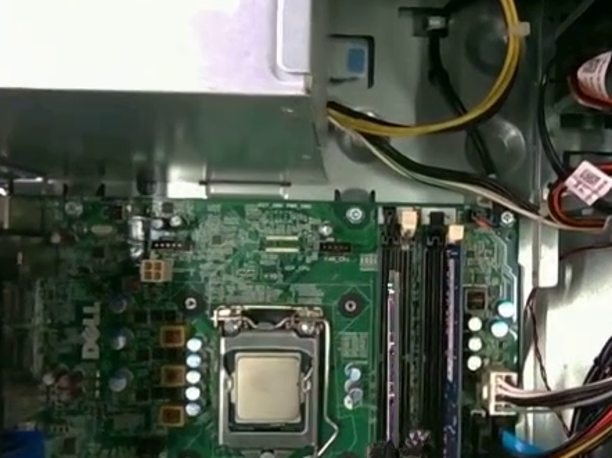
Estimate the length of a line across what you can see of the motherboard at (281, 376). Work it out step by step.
Actual size ≈ 22.0 cm
Endpoints: (39, 383), (515, 370)
Size in pixels = √((515 - 39)² + (383 - 370)²) = 476 px
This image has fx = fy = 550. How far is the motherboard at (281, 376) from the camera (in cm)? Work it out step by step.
Depth = focal length × actual size / size in pixels = 550 × 22.0 / 476 = 25.4 cm
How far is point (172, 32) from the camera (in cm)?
11.9
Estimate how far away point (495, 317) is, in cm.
26.0
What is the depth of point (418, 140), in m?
0.273
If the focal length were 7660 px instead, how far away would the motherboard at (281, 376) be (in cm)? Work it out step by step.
Depth = focal length × actual size / size in pixels = 7660 × 22.0 / 476 = 354.0 cm
